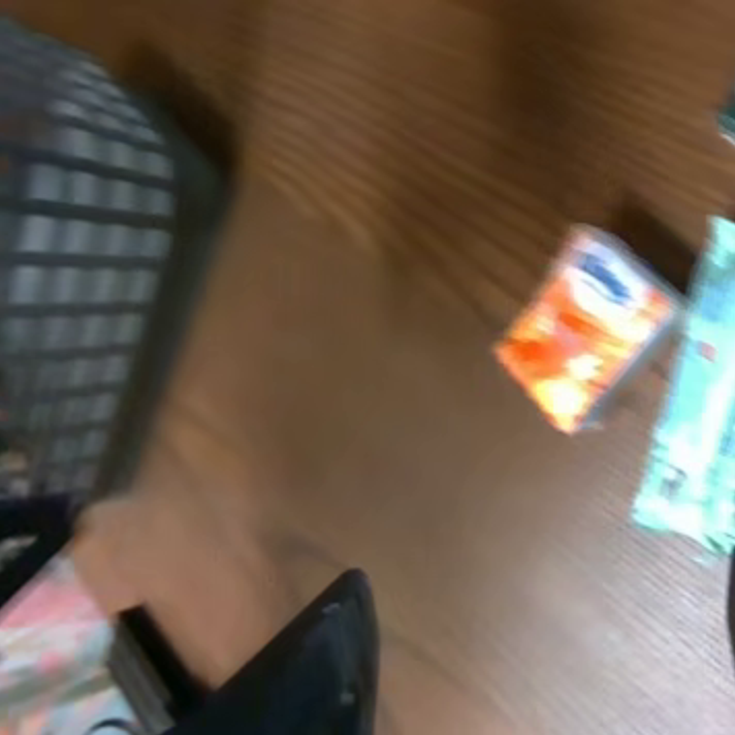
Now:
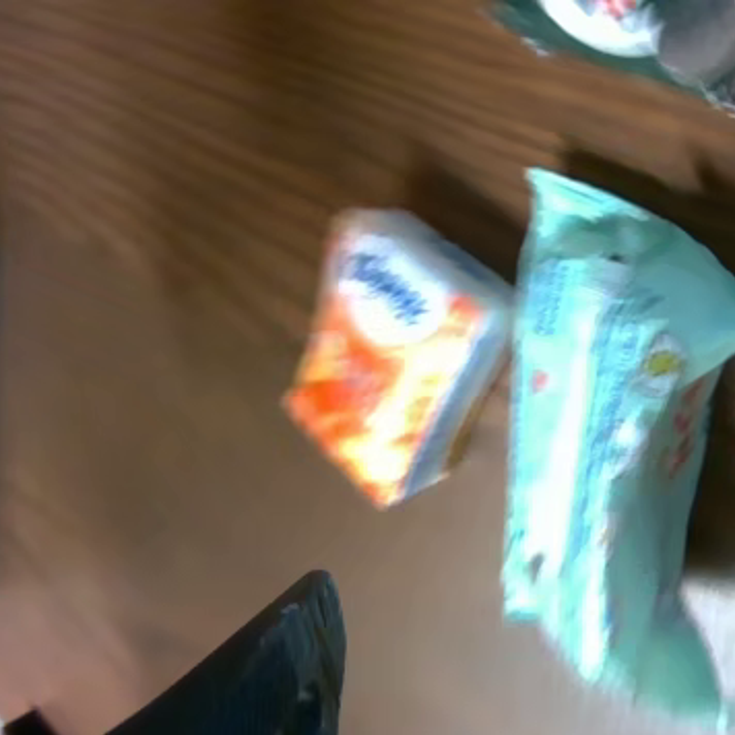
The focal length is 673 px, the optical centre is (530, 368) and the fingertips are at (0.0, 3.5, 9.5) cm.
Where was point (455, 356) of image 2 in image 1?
[640, 331]
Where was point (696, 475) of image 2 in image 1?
out of view
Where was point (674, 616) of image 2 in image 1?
out of view
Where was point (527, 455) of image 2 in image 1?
[685, 403]
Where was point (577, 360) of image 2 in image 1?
out of view
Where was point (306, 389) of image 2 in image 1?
[514, 342]
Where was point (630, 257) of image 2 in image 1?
out of view
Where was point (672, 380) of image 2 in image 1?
out of view
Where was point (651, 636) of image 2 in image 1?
out of view
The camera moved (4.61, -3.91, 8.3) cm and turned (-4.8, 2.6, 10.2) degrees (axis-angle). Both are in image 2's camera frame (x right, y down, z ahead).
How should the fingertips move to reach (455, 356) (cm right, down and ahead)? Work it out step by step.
Match in image 1: (640, 331)
Lens distortion: small
With the camera's turn undone = (640, 331) rotated by (4.8, -2.6, -10.2) degrees = (597, 258)
Parallax in x = 597 - 455 = 142 px
Pixels from centre = 597 - 530 = 67 px
Depth = (focal length * move right - pixels from centre * move ahead) / parallax = (673 * 4.61 - 67 * 8.3) / 142 = (3102.53 - 556.1) / 142 = 2546.43 / 142 = 17.9 cm
Right of the camera = (x - centre x) * depth / focal length = (455 - 530) * 17.9 / 673 = -2.0 cm
Down from the camera = (y - centre y) * depth / focal length = (356 - 368) * 17.9 / 673 = -0.3 cm
From the fingertips = (right, down, depth) - fingertips = (-2.0, -0.3, 17.9) - (0.0, 3.5, 9.5) = (-2.0, -3.8, 8.4) cm
Between the fingers? no
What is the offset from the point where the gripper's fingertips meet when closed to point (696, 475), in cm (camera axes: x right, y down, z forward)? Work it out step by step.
Match in image 1: out of view, so can't triangulate
Estimated depth ~ 15.9 cm
Right of the camera = (x - centre x) * depth / focal length = (696 - 530) * 15.9 / 673 = 3.9 cm
Down from the camera = (y - centre y) * depth / focal length = (475 - 368) * 15.9 / 673 = 2.5 cm
From the fingertips = (right, down, depth) - fingertips = (3.9, 2.5, 15.9) - (0.0, 3.5, 9.5) = (3.9, -1.0, 6.4) cm
Between the fingers? no
